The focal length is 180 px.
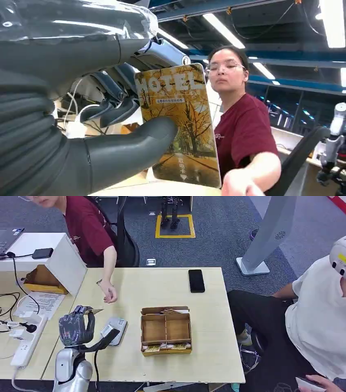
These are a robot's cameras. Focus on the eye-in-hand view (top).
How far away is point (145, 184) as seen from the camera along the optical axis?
37.4 centimetres
